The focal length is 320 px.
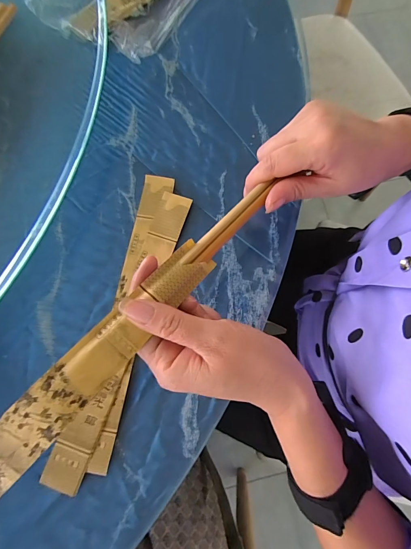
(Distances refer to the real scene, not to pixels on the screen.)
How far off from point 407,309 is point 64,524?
1.002ft

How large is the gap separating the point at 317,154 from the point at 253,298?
0.473 ft

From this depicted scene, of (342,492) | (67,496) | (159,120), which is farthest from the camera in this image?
(159,120)

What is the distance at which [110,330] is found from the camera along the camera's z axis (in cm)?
20.6

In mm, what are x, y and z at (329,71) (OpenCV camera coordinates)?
(297, -483, 704)

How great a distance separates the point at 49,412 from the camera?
0.645 feet

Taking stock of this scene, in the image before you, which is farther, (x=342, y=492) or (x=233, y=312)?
(x=233, y=312)

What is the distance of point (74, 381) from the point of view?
0.653 ft

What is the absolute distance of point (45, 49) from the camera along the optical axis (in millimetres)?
383

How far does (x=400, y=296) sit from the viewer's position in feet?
0.729

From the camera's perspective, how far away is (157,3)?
0.380 metres

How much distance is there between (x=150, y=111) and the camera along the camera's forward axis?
1.178ft

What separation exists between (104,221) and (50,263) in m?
0.064

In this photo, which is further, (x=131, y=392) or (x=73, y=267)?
(x=73, y=267)

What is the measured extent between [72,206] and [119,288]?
0.104 metres

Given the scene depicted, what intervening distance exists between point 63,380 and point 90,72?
1.130ft

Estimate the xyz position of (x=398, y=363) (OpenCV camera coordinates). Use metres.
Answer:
(0.127, 0.057, 0.203)

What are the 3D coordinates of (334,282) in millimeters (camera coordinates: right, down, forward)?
(168, 8, 403)

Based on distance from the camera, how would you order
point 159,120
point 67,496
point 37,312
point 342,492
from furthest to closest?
point 159,120, point 37,312, point 67,496, point 342,492

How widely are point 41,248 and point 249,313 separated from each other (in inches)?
8.41

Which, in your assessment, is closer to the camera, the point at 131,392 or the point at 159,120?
the point at 131,392

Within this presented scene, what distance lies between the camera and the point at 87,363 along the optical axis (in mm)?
201

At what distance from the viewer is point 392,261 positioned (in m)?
0.245
